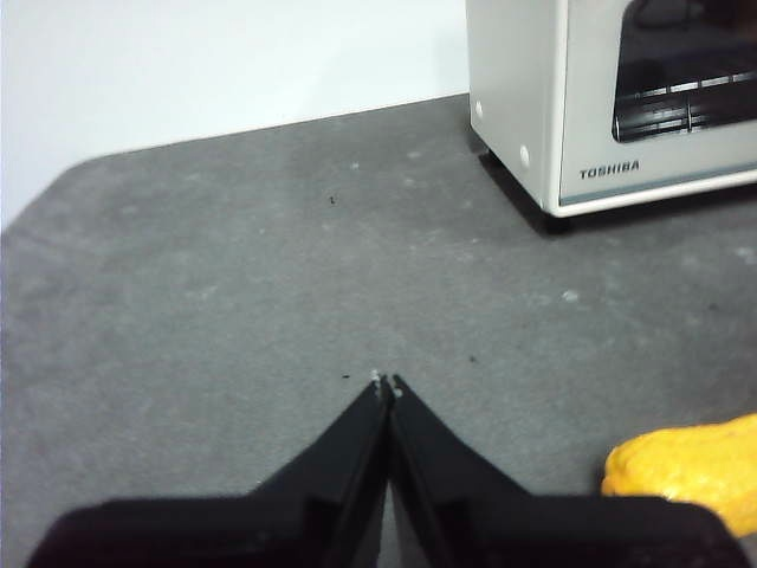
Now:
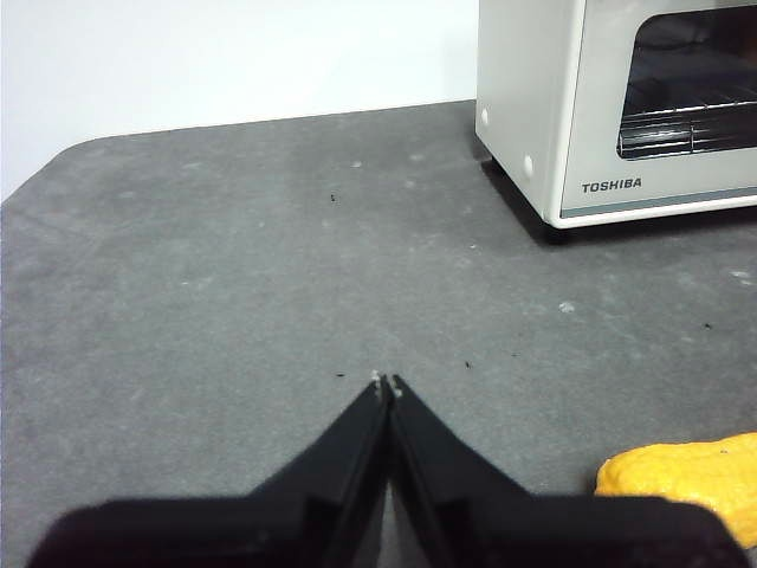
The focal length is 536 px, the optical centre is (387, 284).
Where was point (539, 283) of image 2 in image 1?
[542, 273]
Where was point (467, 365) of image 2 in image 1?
[472, 359]
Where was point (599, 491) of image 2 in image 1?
[607, 481]
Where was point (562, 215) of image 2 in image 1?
[561, 204]
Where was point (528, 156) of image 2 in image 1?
[524, 147]
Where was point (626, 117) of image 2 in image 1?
[619, 100]
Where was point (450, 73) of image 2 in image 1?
[444, 69]
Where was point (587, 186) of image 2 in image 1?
[584, 172]
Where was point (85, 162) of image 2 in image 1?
[87, 180]
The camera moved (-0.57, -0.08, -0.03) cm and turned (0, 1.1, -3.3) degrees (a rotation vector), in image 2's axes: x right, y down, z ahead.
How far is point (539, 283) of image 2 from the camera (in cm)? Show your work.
Match in image 1: (542, 273)
Lens distortion: small
Corrected for the turn = (542, 273) rotated by (0, -1.1, 3.3) degrees = (531, 282)
Parallax in x = 531 - 539 = -8 px, too small to triangulate
Depth by eye ≈ 36.7 cm
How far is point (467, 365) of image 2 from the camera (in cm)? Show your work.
Match in image 1: (472, 359)
Lens distortion: small
Corrected for the turn = (472, 359) rotated by (0, -1.1, 3.3) degrees = (457, 363)
Parallax in x = 457 - 467 = -10 px
Pixels from centre = 457 - 387 = 70 px
Depth = (focal length · move right - pixels from centre · move ahead) / parallax = (536 · (-0.57) - 70 · (-0.03)) / (-10) = (-305.52 - (-2.1)) / (-10) = -303.42 / (-10) = 30.3 cm
